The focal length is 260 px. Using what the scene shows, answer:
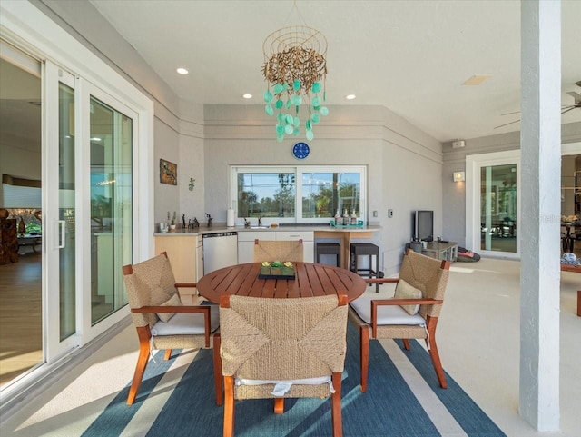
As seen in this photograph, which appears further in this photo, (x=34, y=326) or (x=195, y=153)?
(x=195, y=153)

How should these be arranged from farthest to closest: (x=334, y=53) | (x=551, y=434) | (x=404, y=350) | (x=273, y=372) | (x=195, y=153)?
(x=195, y=153), (x=334, y=53), (x=404, y=350), (x=551, y=434), (x=273, y=372)

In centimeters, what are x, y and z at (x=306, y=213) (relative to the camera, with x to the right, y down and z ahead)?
(30, -10, 491)

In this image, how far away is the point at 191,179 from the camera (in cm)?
453

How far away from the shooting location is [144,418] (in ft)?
5.11

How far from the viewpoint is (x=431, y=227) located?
617cm

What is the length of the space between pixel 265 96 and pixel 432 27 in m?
2.11

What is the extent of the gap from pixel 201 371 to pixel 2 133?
7.19m

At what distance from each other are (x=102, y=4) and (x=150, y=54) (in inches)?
30.3

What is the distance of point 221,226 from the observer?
445 centimetres

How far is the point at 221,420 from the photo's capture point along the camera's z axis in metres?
1.55

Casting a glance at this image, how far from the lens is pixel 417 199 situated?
593 centimetres

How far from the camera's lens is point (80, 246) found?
2338 mm

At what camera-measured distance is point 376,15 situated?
2537mm

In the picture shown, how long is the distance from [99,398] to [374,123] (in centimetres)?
504

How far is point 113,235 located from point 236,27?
2.58 metres

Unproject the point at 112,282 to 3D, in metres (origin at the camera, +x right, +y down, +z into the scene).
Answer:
(-1.93, 0.69, 2.82)

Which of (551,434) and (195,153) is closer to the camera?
(551,434)

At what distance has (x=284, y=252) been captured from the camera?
2.81m

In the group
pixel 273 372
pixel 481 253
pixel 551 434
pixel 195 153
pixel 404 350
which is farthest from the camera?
pixel 481 253

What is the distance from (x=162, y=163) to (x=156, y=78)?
116cm

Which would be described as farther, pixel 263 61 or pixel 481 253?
pixel 481 253

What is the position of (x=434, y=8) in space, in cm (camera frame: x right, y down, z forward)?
(135, -196, 244)
